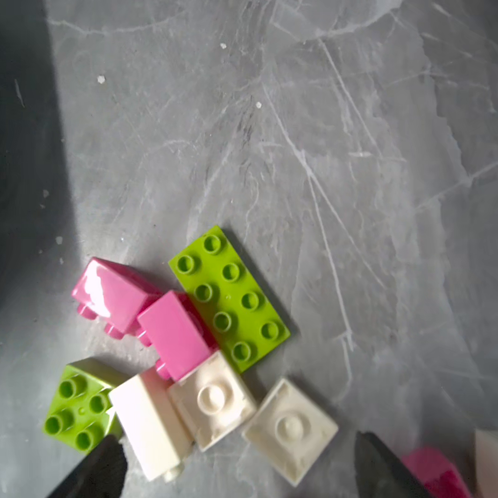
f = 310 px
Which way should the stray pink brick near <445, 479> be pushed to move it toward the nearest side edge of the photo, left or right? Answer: right
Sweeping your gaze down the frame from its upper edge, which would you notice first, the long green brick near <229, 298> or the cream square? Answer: the long green brick
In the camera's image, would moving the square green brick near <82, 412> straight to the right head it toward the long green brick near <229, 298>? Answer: yes
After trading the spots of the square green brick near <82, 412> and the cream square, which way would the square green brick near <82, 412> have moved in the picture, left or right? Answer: right
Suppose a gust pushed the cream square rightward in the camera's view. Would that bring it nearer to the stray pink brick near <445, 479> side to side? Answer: yes
